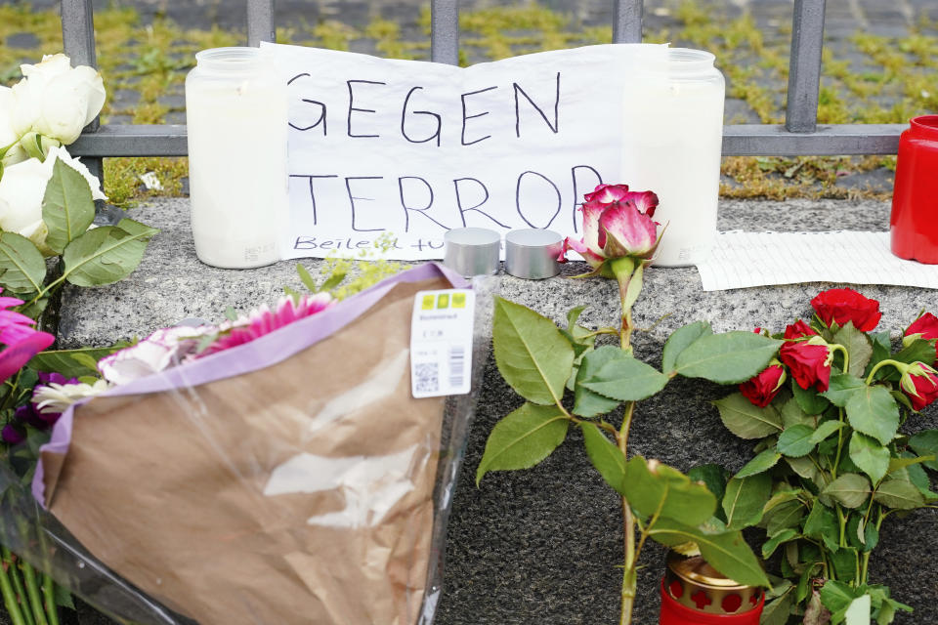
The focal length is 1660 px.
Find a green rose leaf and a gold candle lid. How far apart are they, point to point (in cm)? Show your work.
Green rose leaf: at (715, 550), depth: about 98.6 cm
Gold candle lid: at (706, 587), depth: about 106.4 cm
Gap in the image plane: about 3.6 cm
Depth gap = 106.4 - 98.6 = 7.8 cm
Straight-line distance = sqrt(gap in the image plane^2 + depth gap^2) = sqrt(3.6^2 + 7.8^2) = 8.6 cm
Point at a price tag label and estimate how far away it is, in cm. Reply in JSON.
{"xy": [442, 343], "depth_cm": 95.8}
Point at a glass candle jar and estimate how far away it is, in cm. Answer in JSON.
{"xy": [236, 157], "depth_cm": 116.2}
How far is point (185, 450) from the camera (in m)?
0.91
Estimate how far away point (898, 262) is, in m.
1.21
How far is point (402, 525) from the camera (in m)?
0.96
